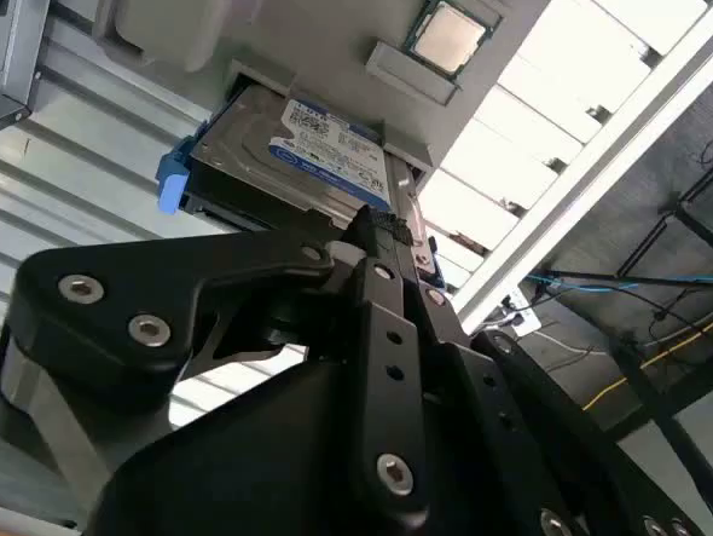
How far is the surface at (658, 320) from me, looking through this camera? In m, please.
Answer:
1.422
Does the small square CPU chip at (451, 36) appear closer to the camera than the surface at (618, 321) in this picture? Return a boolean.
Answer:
True
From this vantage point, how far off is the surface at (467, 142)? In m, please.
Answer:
0.320
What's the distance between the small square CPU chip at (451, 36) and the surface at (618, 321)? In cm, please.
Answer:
140.1
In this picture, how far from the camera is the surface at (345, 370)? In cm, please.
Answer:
8.8
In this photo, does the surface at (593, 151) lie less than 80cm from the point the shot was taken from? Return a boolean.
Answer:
True
